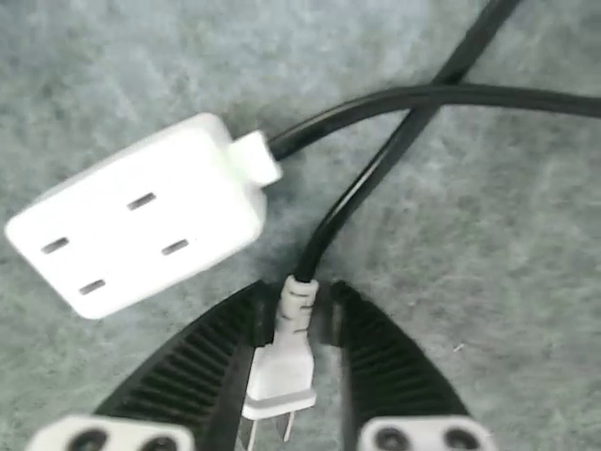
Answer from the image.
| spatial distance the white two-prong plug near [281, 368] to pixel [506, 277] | 6.7 centimetres |
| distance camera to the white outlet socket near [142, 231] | 8.5 centimetres |
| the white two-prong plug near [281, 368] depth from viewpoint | 11.8 centimetres |
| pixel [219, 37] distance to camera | 9.1 centimetres |
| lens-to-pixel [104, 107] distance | 9.8 centimetres |
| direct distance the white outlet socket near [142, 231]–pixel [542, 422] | 14.1 centimetres |
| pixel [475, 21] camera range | 8.9 centimetres |
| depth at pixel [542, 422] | 14.2 centimetres |
